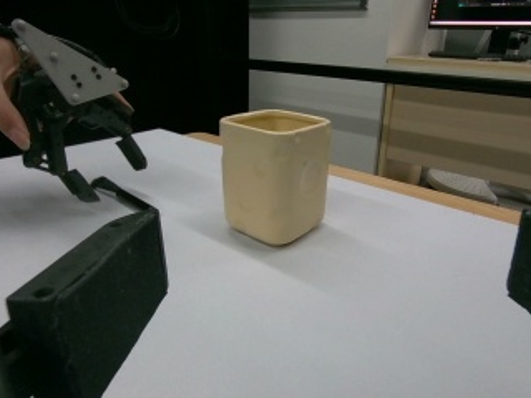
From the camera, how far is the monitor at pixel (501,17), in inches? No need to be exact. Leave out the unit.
59
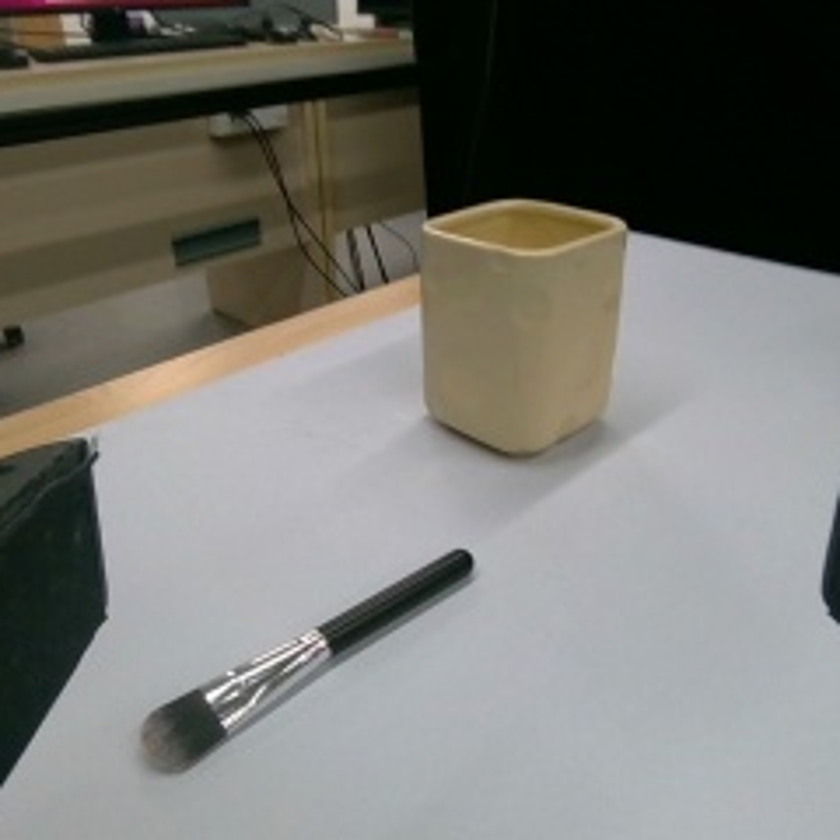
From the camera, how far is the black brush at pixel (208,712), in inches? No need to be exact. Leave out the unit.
10
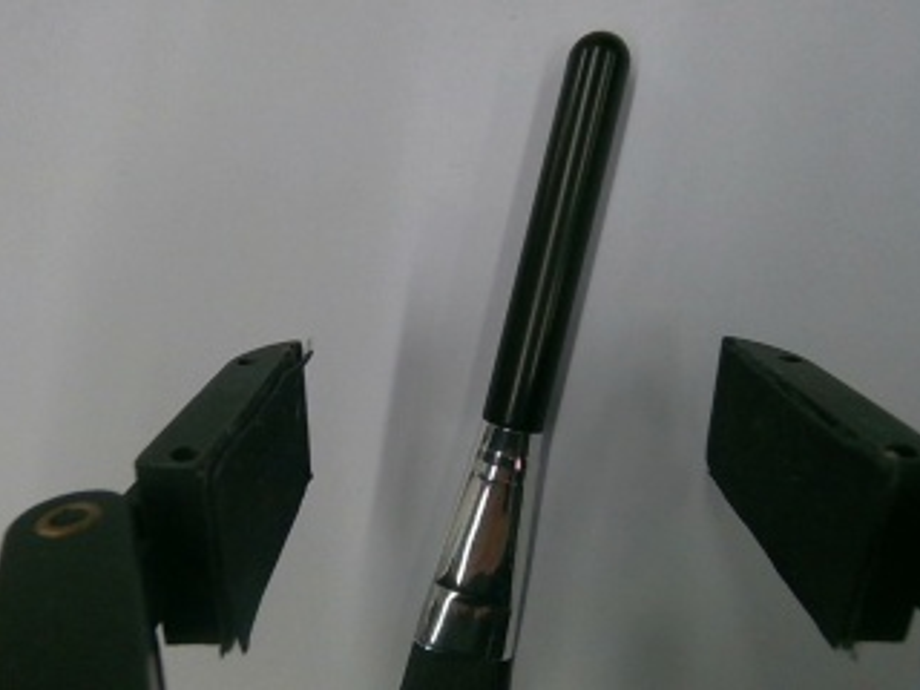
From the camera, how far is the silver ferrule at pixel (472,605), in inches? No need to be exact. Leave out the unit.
5
